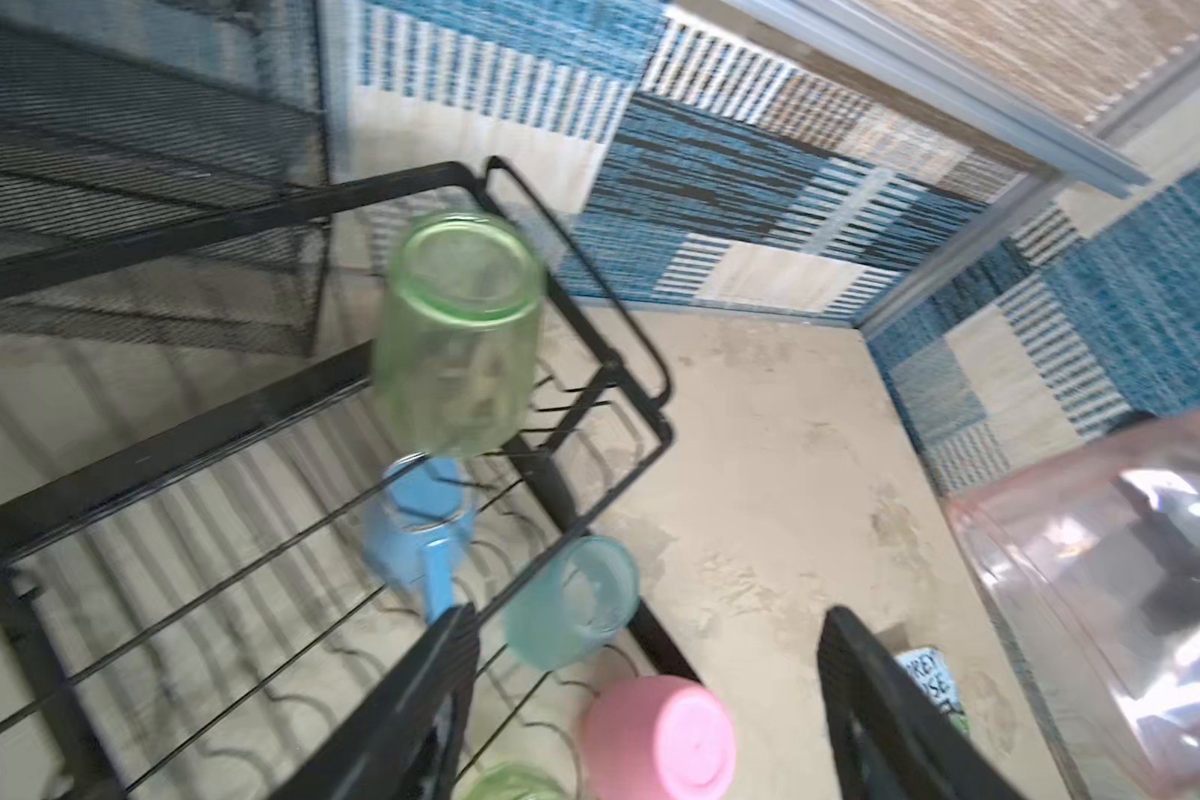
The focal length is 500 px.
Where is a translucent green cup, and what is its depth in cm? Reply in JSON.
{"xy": [454, 354], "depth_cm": 21.2}
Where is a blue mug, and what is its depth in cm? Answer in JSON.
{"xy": [419, 519], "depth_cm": 30.1}
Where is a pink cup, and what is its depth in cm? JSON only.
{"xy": [658, 737], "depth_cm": 30.4}
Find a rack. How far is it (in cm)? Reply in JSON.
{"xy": [185, 621], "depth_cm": 31.6}
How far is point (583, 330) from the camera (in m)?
0.291
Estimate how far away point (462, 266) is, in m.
0.217
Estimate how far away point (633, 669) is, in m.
0.421
